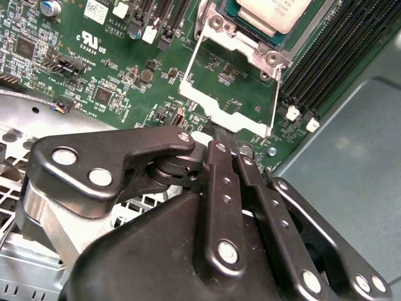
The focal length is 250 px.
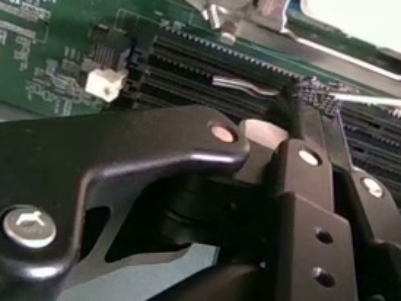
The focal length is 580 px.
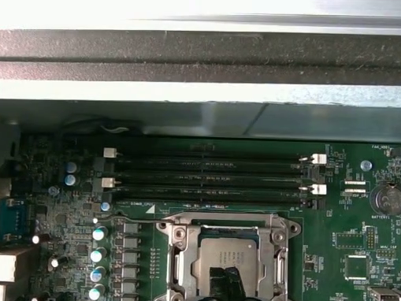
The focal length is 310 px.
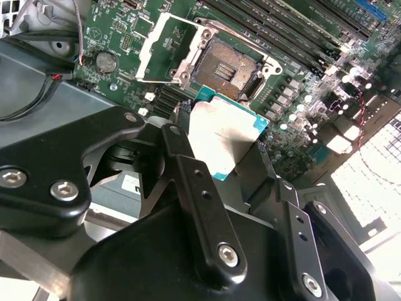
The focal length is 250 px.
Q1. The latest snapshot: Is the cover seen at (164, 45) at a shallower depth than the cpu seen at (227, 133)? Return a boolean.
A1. False

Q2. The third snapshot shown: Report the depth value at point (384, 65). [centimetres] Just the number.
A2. 7.9

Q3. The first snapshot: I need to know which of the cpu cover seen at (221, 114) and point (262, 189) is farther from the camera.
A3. cpu cover seen at (221, 114)

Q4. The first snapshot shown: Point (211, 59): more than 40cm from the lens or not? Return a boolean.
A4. False

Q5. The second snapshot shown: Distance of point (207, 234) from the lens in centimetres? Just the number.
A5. 11.1

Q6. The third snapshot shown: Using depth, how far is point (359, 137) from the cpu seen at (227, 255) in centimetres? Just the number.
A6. 12.1

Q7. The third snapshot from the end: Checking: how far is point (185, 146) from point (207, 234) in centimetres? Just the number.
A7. 1.9

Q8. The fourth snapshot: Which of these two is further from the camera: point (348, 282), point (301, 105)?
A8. point (301, 105)

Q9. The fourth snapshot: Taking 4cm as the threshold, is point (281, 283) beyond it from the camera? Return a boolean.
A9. True

